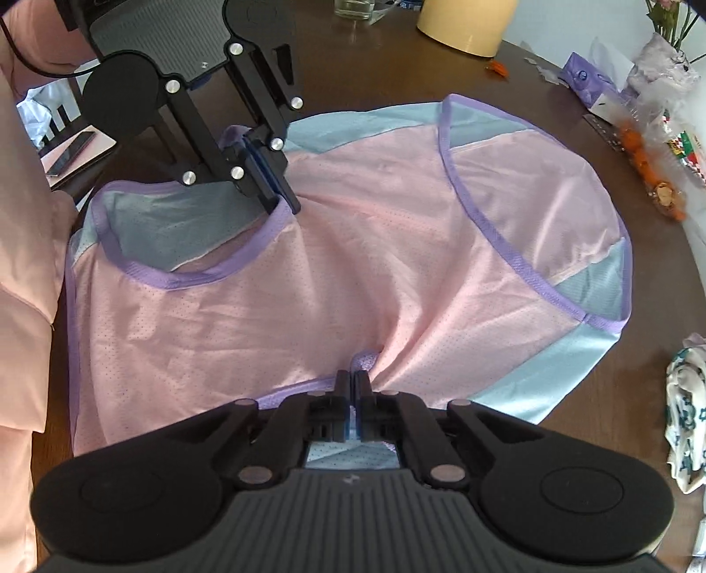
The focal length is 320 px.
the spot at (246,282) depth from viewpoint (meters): 0.189
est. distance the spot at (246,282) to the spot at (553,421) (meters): 0.223
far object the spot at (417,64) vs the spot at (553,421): spot at (417,64)
